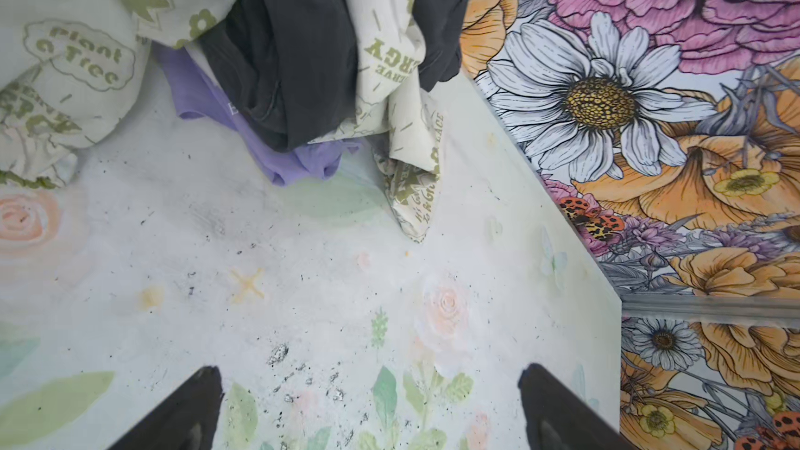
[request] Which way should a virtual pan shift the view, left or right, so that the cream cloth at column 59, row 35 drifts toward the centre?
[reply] left
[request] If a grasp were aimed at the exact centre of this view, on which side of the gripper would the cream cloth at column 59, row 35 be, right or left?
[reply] left
